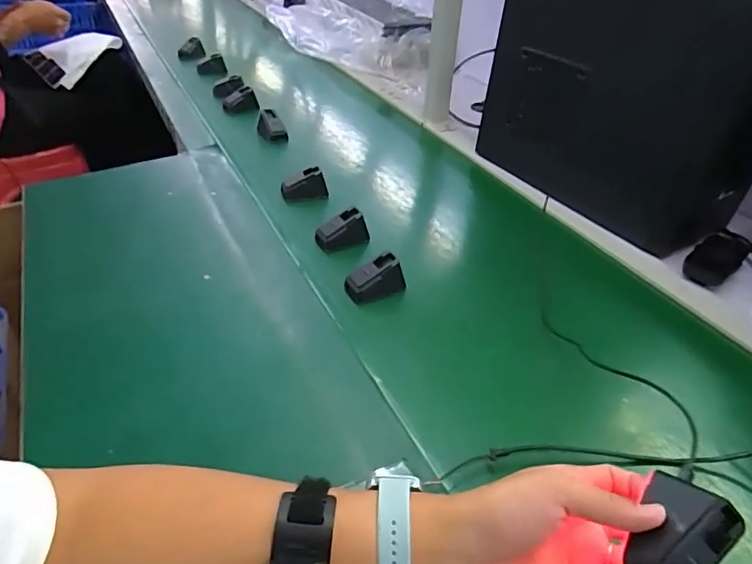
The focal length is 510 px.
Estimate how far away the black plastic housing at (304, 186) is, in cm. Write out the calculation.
Endpoints: (280, 187), (327, 187)
Real span ≈ 7.0 cm
Span in pixels = 327 - 280 = 47 px
Depth = focal length · real span / span in pixels = 510 · 7.0 / 47 = 76.0 cm
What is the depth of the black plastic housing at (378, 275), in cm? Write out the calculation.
Endpoints: (345, 290), (401, 269)
Real span ≈ 7.1 cm
Span in pixels = √((401 - 345)² + (290 - 269)²) = 60 px
Depth = focal length · real span / span in pixels = 510 · 7.1 / 60 = 60.4 cm
